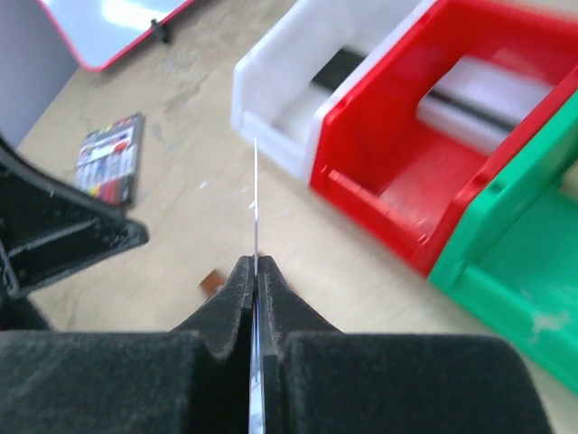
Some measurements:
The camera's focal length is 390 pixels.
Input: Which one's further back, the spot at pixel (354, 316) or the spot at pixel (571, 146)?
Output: The spot at pixel (354, 316).
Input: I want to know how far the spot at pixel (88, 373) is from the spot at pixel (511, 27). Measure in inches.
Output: 13.2 inches.
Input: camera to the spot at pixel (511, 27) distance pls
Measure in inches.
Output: 11.1 inches.
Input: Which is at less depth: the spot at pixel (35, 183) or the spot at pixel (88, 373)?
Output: The spot at pixel (88, 373).
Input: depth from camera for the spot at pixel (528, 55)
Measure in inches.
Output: 11.5 inches.
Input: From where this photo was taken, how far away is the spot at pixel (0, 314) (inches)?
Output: 17.2 inches.
